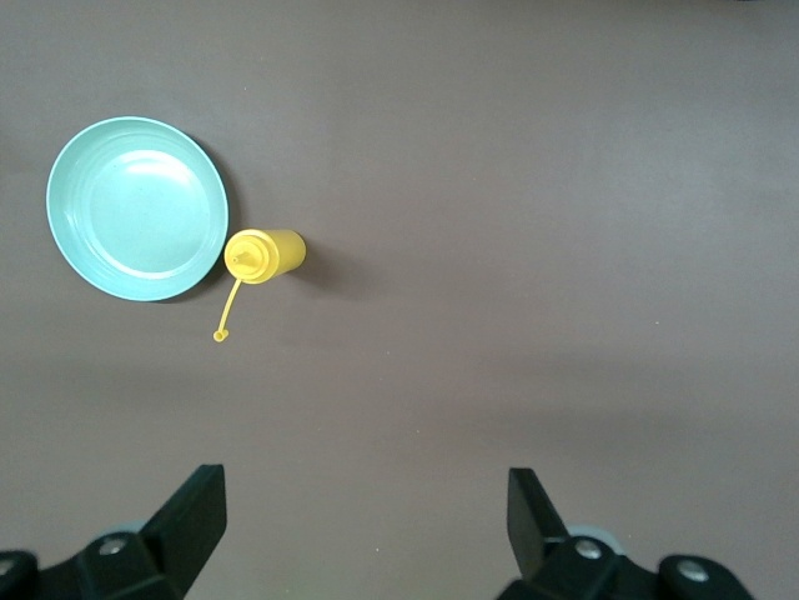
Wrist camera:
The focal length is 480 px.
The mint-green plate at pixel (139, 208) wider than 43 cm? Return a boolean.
False

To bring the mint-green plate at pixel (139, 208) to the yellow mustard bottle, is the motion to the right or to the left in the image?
Right.

